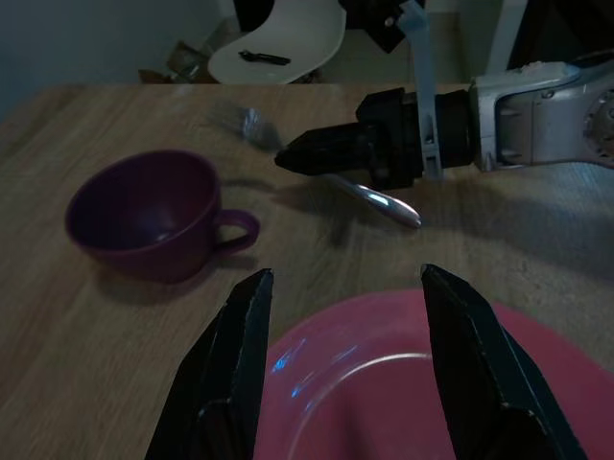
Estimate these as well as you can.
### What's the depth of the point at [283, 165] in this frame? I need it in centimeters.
Approximately 31.1cm.

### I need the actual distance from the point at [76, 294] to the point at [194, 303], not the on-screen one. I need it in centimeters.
Best guess: 9.6cm.

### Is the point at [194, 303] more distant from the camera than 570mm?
No.

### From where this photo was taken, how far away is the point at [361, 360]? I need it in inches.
Its depth is about 9.3in.

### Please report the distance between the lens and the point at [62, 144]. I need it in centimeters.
About 44.9cm.

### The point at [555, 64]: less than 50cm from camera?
Yes.

